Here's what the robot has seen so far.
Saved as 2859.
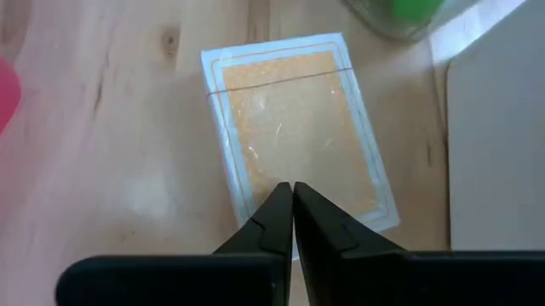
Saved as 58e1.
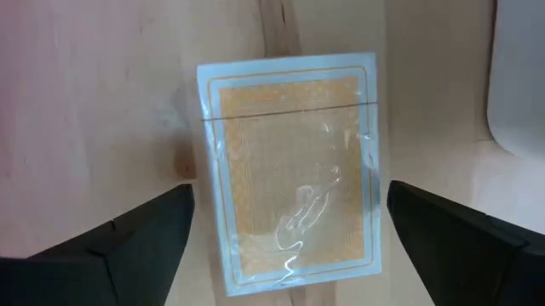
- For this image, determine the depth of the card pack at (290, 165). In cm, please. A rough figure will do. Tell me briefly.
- In this image, the depth of the card pack at (290, 165) is roughly 11 centimeters.
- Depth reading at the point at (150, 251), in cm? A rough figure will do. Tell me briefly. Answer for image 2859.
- Seen from the camera, the point at (150, 251) lies at a depth of 12 centimeters.
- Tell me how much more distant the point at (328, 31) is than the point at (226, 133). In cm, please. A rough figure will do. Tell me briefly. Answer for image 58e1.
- Measured from the camera, the point at (328, 31) sits behind the point at (226, 133) by 2 centimeters.
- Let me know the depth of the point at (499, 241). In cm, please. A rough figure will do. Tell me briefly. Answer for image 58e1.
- From where the picture was taken, the point at (499, 241) is about 6 centimeters away.
